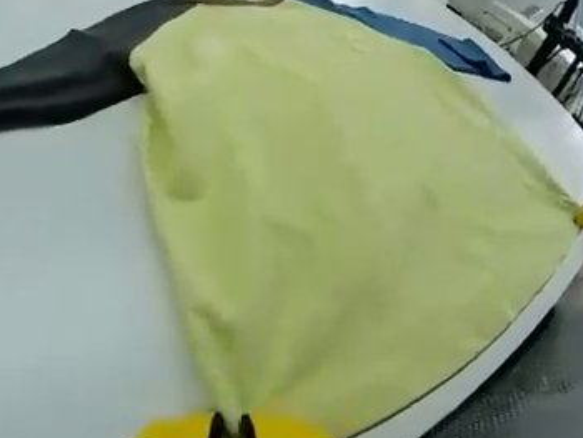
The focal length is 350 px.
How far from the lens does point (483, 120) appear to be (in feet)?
1.02

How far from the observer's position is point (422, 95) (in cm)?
29.6

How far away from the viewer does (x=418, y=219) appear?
19.9cm

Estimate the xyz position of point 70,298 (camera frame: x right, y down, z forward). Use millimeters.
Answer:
(-94, 33, 126)

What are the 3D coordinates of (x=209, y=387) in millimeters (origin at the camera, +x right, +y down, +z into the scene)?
(-30, 64, 121)

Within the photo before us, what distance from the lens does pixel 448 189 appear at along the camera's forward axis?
225mm

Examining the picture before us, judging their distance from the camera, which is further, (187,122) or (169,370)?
(187,122)

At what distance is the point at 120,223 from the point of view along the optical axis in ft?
0.50

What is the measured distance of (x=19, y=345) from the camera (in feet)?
0.35

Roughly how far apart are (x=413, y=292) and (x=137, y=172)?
0.514ft

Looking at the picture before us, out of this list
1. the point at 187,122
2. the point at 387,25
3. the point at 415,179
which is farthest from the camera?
the point at 387,25

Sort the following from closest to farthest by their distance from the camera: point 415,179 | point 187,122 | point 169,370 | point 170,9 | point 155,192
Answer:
point 169,370 → point 155,192 → point 187,122 → point 415,179 → point 170,9

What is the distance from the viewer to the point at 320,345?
14.0cm

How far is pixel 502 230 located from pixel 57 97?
32.1 cm

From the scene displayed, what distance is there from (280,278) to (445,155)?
174mm

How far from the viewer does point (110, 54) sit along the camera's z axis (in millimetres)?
230

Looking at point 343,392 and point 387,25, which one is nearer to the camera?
point 343,392

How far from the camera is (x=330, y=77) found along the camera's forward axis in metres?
0.27

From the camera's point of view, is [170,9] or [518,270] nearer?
[518,270]

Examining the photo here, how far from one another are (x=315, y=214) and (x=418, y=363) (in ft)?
0.30

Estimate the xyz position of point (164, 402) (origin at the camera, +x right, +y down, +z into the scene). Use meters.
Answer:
(-0.047, 0.070, 0.114)

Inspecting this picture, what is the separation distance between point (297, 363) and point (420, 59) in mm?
355

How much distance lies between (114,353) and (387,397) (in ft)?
0.39
